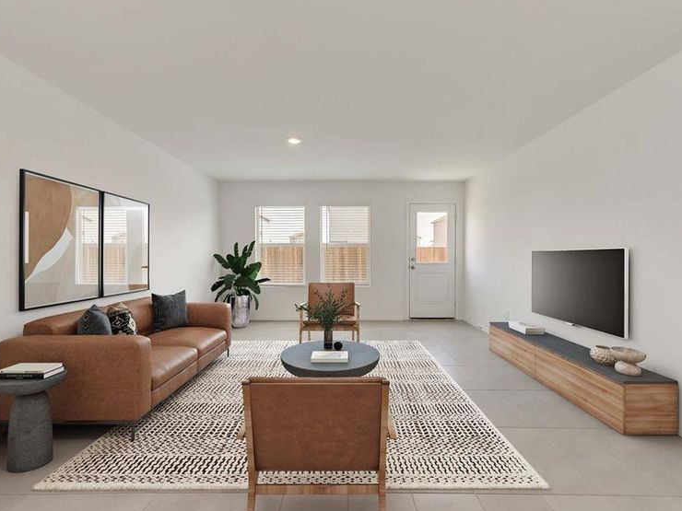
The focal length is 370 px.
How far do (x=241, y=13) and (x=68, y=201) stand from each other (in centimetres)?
233

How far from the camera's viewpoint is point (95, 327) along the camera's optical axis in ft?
9.35

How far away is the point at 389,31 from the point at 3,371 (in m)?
3.14

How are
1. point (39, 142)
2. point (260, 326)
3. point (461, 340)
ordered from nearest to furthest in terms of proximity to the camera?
point (39, 142) → point (461, 340) → point (260, 326)

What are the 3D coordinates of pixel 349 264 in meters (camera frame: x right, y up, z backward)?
(0.17, -0.18, -7.10)

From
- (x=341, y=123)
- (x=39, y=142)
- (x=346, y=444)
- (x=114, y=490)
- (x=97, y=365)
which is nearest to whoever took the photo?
(x=346, y=444)

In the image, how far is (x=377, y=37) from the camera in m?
2.36

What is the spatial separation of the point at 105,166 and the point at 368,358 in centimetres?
327

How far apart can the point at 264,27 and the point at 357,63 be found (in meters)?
0.72

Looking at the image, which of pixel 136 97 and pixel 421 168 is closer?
pixel 136 97

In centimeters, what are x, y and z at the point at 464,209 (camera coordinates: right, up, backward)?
(235, 87, -699)

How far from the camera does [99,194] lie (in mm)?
3671

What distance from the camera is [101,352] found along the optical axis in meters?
2.52

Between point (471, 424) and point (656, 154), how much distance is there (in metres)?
2.48

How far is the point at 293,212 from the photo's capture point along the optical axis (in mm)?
7091

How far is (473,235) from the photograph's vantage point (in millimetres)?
6581

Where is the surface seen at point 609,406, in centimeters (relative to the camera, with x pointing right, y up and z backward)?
(200, -112, -275)

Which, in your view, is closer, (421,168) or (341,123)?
(341,123)

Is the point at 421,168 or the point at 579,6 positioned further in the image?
the point at 421,168

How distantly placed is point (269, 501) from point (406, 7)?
2820 millimetres

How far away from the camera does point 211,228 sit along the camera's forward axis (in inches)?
264

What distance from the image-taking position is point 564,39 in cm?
238

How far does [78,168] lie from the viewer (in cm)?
340
